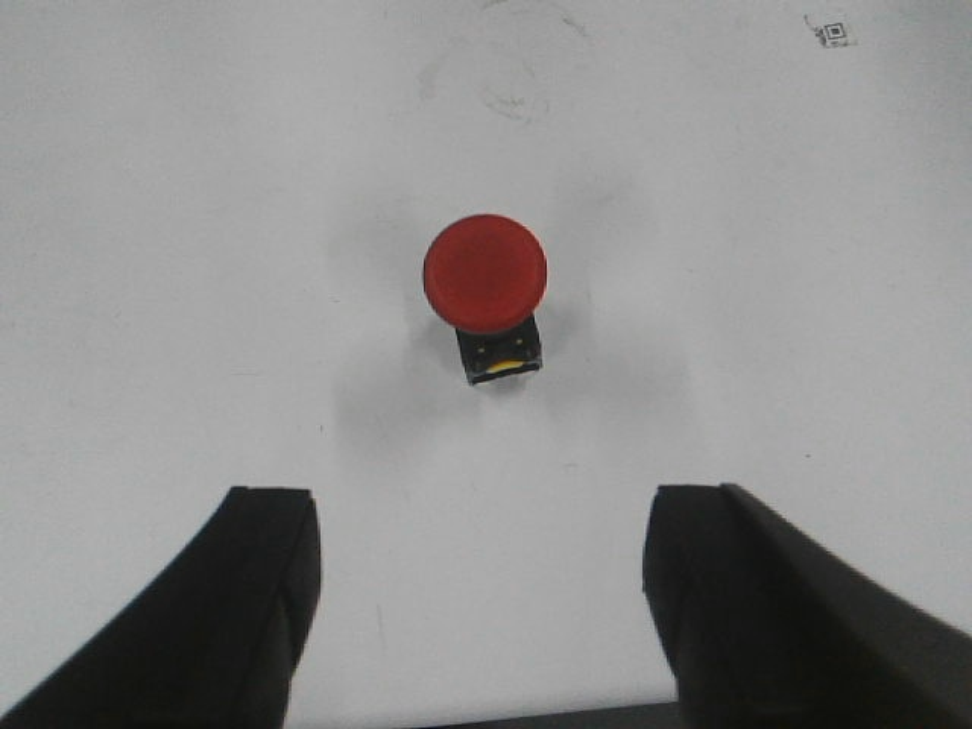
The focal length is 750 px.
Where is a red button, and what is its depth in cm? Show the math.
Location: (483, 274)
Edges: (424, 274), (545, 274)
Size in pixels = 545 - 424 = 121 px
Real size ≈ 3.7 cm
Depth = focal length * real size / size in pixels = 750 * 3.7 / 121 = 22.9 cm
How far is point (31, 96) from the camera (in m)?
0.343
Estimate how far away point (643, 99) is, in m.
0.329
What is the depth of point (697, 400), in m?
0.293
